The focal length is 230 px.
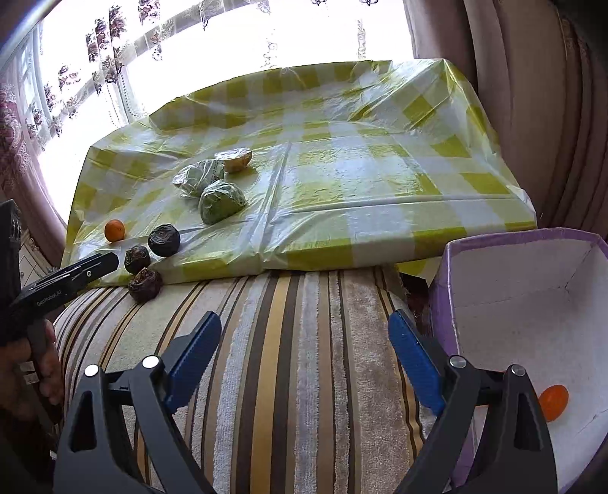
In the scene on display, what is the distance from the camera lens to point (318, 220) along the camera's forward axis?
228mm

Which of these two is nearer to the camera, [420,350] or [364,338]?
[420,350]

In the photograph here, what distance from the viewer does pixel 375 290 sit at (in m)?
0.194

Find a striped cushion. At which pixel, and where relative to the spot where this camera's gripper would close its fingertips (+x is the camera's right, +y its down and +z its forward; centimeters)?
[184,323], offset (-10.0, 2.1, 3.6)

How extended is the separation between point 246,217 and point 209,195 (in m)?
0.054

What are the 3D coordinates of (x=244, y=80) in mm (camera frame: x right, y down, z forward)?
(-187, -518, 551)

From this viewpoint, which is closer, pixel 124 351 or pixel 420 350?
pixel 420 350

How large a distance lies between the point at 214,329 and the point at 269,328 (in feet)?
0.189

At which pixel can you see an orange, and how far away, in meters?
(115, 230), 0.277 meters

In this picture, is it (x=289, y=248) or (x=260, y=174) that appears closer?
(x=289, y=248)

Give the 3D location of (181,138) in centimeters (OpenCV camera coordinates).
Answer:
(-36.6, -33.2, 55.9)

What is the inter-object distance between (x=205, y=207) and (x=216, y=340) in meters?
0.193

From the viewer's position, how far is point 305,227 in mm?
225

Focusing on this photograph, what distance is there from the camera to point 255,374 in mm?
126

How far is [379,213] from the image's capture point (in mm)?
221

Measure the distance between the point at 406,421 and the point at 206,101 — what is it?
2.683 feet

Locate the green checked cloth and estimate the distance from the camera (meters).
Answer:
[342, 182], 0.273 meters

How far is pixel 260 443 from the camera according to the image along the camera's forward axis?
0.303 feet

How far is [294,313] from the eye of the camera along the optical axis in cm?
16.3

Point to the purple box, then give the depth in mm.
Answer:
[494, 243], 171 mm

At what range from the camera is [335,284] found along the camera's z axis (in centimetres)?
19.2
